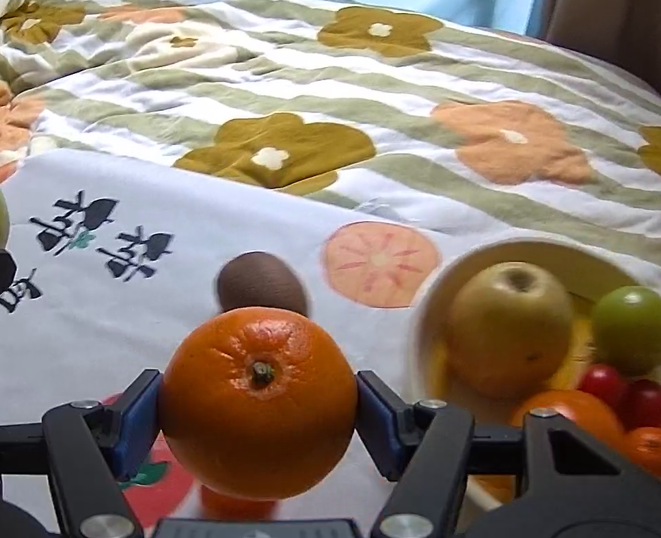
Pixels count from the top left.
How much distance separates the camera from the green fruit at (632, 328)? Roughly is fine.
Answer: ~261 mm
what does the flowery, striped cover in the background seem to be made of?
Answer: soft fabric, maybe cotton
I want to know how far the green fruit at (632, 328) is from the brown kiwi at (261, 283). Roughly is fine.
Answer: ~221 mm
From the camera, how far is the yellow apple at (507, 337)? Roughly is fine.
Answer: ~240 mm
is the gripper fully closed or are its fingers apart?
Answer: its fingers are apart, held open around an orange fruit.
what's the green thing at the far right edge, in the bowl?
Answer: it's a round green fruit, maybe a lime or a green apple.
